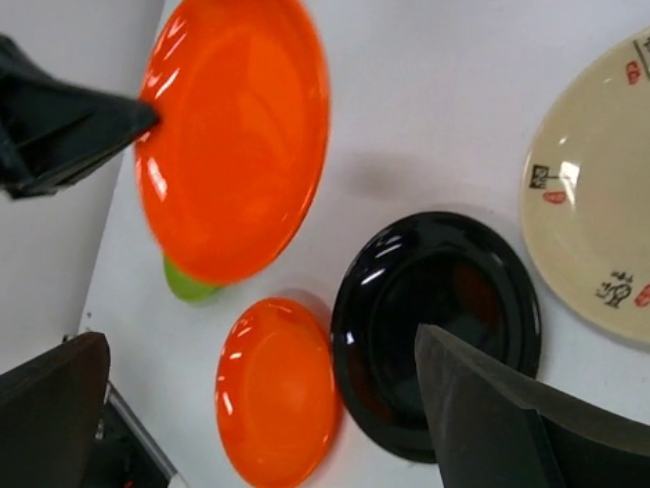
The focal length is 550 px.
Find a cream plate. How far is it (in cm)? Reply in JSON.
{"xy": [620, 196], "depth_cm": 26.4}
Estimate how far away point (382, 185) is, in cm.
39.3
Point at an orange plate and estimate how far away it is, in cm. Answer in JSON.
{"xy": [230, 163], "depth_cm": 27.4}
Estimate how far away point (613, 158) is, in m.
0.27
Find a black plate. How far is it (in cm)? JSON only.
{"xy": [439, 270], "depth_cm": 33.4}
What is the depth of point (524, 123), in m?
0.31
